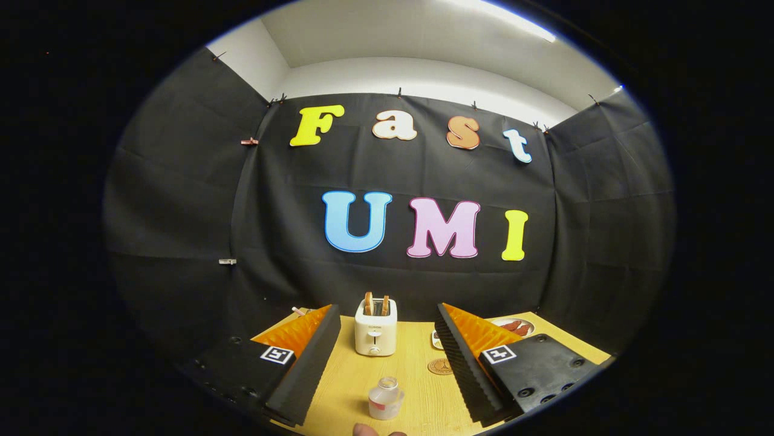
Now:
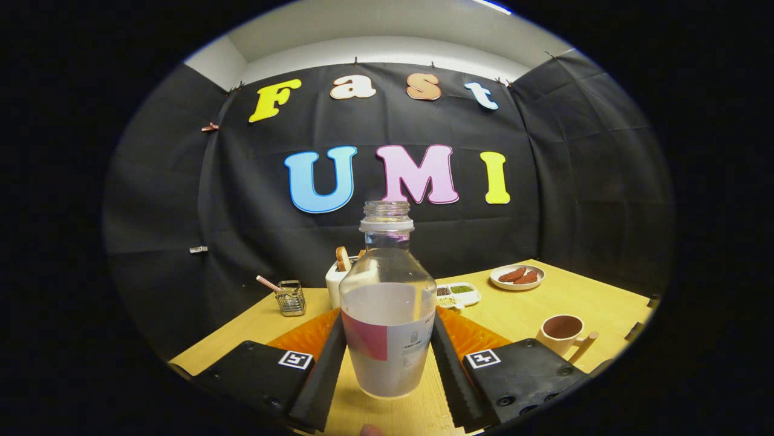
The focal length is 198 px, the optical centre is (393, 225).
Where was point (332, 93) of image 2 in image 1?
[375, 130]
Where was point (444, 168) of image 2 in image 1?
[469, 225]
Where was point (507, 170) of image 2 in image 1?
[527, 228]
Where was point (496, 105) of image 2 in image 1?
[530, 158]
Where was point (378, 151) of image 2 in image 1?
[412, 202]
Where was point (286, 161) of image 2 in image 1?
[324, 196]
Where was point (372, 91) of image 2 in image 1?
[413, 133]
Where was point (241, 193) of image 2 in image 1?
[276, 218]
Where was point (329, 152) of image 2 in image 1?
[366, 196]
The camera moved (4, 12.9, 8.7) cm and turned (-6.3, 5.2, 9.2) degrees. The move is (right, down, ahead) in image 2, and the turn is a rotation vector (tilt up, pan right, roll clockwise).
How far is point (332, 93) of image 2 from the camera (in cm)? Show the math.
Match in image 1: (375, 130)
Lens distortion: too large to triangulate
Depth: about 74.2 cm
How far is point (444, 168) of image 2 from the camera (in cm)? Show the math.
Match in image 1: (469, 225)
Lens distortion: too large to triangulate
Depth: about 81.3 cm
